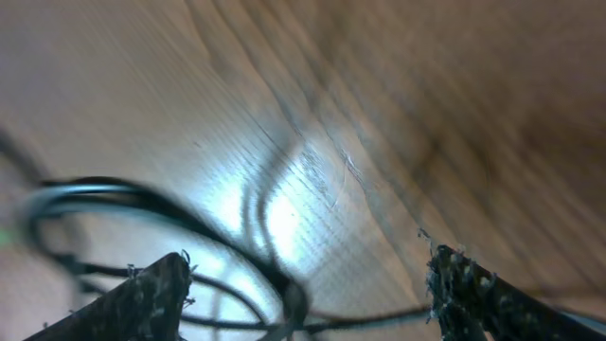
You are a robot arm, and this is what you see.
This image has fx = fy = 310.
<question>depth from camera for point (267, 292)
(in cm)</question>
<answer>About 19.2 cm</answer>
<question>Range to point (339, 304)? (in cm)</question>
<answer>About 17.7 cm</answer>
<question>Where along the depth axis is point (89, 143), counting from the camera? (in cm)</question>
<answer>About 22.6 cm</answer>
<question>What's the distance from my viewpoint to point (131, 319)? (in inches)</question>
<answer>About 2.6 in</answer>
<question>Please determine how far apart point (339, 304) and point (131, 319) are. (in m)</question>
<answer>About 0.133 m</answer>
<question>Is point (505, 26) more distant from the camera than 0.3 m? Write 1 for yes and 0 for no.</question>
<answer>0</answer>
